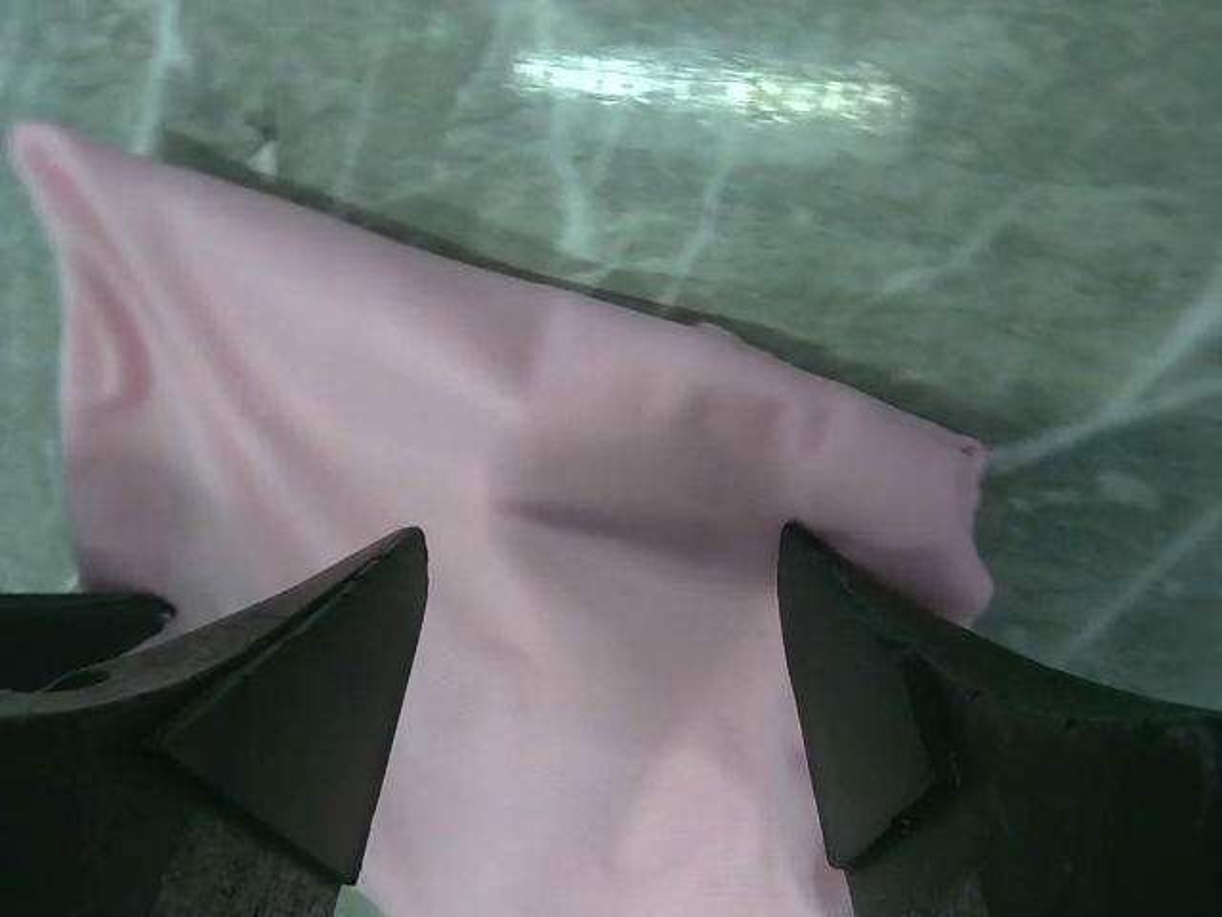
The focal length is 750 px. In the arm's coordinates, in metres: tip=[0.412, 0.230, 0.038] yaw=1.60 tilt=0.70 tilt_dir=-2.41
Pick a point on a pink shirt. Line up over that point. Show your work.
Pink shirt: at (573, 497)
Going straight down, the gripper lands at: (622, 529)
Error right in the image ≈ -0.011 m
Error up in the image ≈ 0.006 m
Image right, in the arm's axes = (cos(yaw), sin(yaw)) = (cos(1.60), sin(1.60)) = (-0.029, 1.000)
Image up, in the arm's axes = (-sin(yaw), cos(yaw)) = (-1.000, -0.029)
Move = error right × image right + error up × image up = -0.011 × (-0.029, 1.000) + 0.006 × (-1.000, -0.029) = (-0.006, -0.011) m
Goal = tip + move = (0.412, 0.230) + (-0.006, -0.011) = (0.406, 0.219) m
Length of the move = √((-0.006)² + (-0.011)²) = 0.013 m
Lined up before moving (within 0.02 m)? 0.013 < 0.02, so yes
